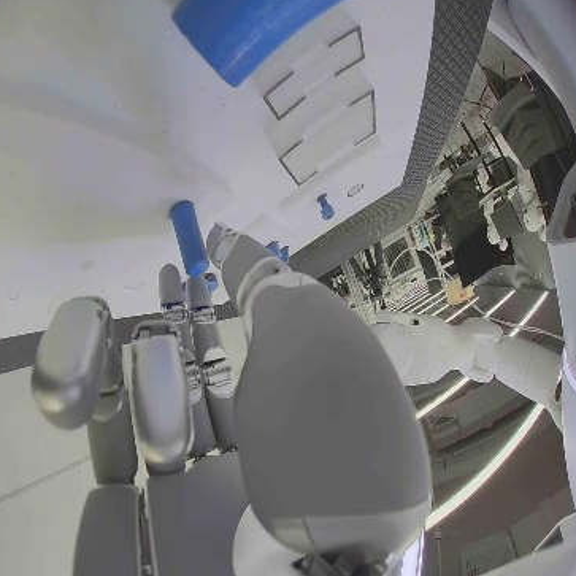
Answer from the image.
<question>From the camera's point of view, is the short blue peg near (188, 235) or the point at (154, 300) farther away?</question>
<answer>The point at (154, 300)</answer>
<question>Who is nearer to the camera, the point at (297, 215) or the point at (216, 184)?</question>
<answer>The point at (216, 184)</answer>
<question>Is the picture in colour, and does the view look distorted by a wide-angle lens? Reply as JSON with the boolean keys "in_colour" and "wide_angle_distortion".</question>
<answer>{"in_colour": true, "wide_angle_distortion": true}</answer>
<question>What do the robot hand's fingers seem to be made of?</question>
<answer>They seem to be made of smooth grey plastic or metal.</answer>
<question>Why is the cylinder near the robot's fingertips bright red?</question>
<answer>The cylinder near the fingertips is blue, not red.</answer>
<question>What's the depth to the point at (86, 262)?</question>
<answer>10.7 cm</answer>
